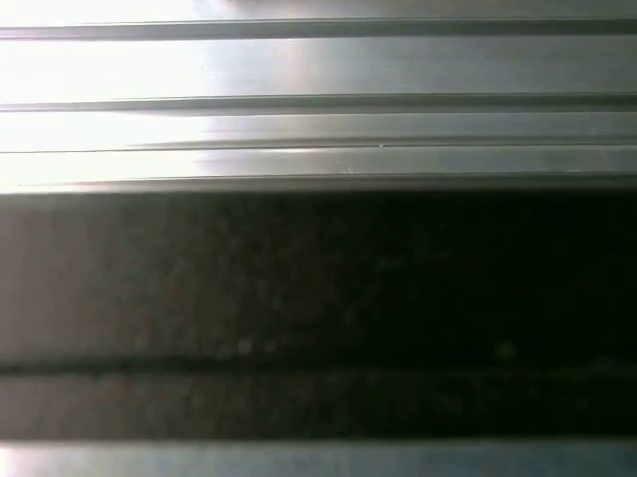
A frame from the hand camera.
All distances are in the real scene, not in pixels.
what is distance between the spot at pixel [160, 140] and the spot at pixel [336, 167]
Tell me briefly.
They're about 8.9 cm apart.
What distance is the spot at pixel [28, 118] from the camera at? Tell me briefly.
19.7 cm, roughly.
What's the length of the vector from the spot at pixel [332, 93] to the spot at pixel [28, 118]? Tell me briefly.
Approximately 15.4 cm.
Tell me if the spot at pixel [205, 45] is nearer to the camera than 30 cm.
Yes
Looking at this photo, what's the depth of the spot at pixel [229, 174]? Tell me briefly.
Somewhere near 19.6 cm.
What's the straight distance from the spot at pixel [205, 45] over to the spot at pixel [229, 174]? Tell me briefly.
About 6.7 cm.
